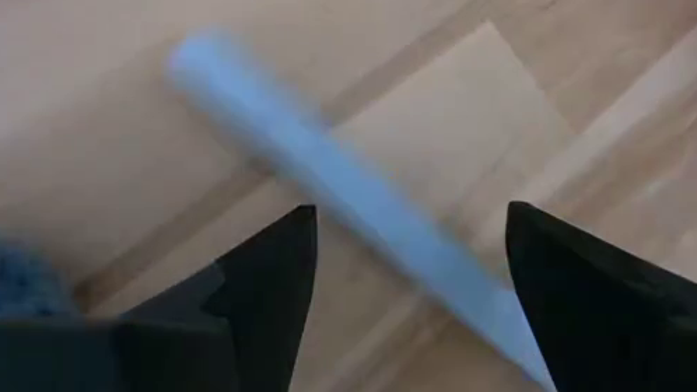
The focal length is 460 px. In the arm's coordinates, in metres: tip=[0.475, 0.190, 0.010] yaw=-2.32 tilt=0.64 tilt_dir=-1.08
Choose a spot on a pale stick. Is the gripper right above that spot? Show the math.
Pale stick: at (339, 188)
Spot straight below the gripper: (401, 222)
Error right in the image ≈ -0.017 m
Error up in the image ≈ 0.009 m
Image right, in the arm's axes = (cos(yaw), sin(yaw)) = (cos(-2.32), sin(-2.32)) = (-0.681, -0.732)
Image up, in the arm's axes = (-sin(yaw), cos(yaw)) = (0.732, -0.681)
Move = error right × image right + error up × image up = -0.017 × (-0.681, -0.732) + 0.009 × (0.732, -0.681) = (0.018, 0.006) m
Target = tip + move = (0.475, 0.190) + (0.018, 0.006) = (0.493, 0.196) m
Length of the move = √(0.018² + 0.006²) = 0.019 m
Lined up (within 0.02 m)? 0.019 < 0.02, so yes
